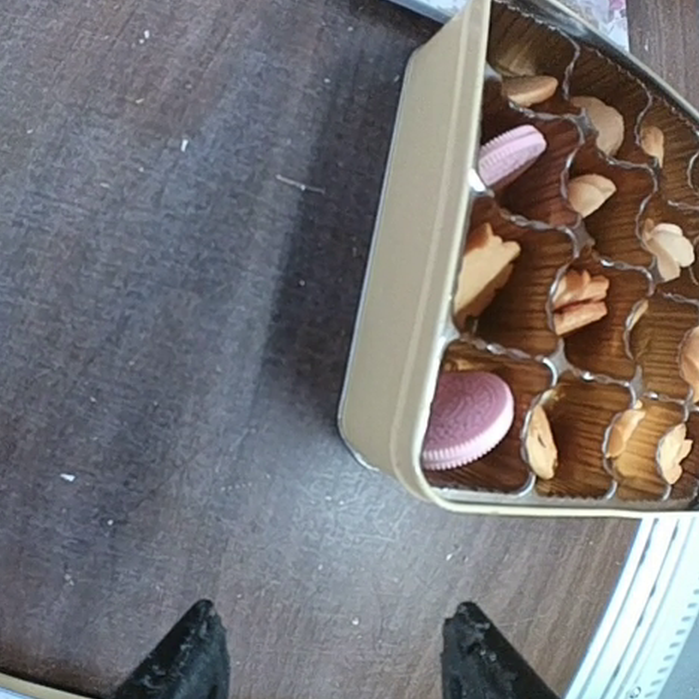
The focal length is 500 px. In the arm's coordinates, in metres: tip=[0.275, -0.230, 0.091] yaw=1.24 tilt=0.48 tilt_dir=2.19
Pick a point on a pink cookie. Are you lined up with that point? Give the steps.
Pink cookie: pixel (471, 415)
Where the gripper would land: (264, 506)
Offset right in the image ≈ 0.057 m
Offset up in the image ≈ 0.037 m
Image right, in the arm's axes = (cos(yaw), sin(yaw)) = (cos(1.24), sin(1.24)) = (0.325, 0.946)
Image up, in the arm's axes = (-sin(yaw), cos(yaw)) = (-0.946, 0.325)
Move = offset right × image right + offset up × image up = 0.057 × (0.325, 0.946) + 0.037 × (-0.946, 0.325) = (-0.016, 0.066) m
New position = tip + move = (0.275, -0.230) + (-0.016, 0.066) = (0.259, -0.164) m
Distance to move = √((-0.016)² + 0.066²) = 0.068 m
Lined up (within 0.02 m)? 0.068 ≥ 0.02, so no
